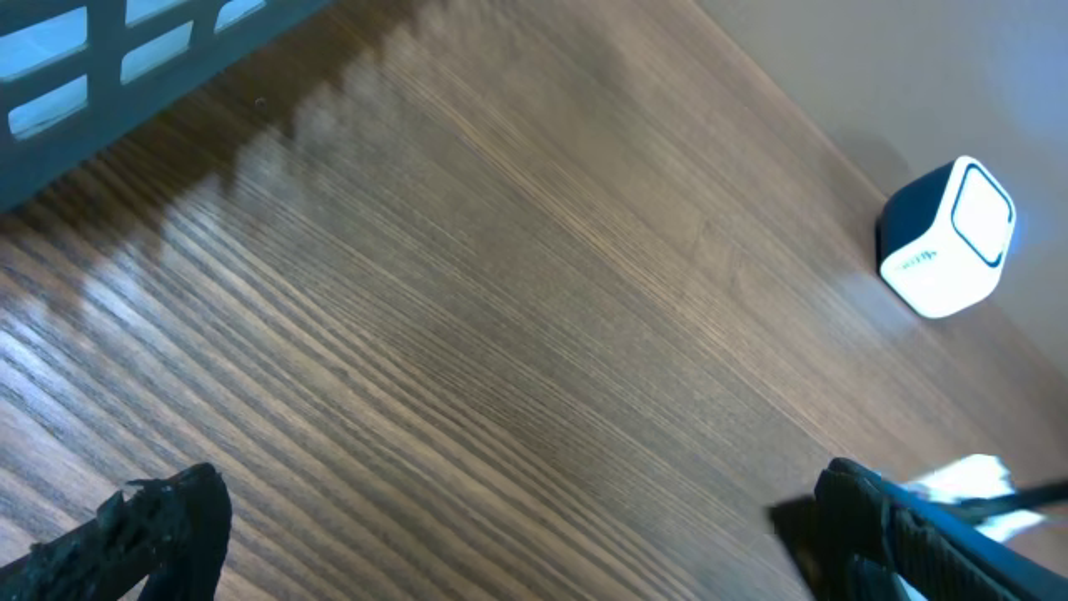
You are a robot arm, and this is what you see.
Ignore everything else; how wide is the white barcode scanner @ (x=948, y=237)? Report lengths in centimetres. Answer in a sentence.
The true width of the white barcode scanner @ (x=948, y=237) is 13.8 cm.

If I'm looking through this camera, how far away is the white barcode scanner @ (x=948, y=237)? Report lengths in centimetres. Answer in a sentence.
From the lens, the white barcode scanner @ (x=948, y=237) is about 45.6 cm away.

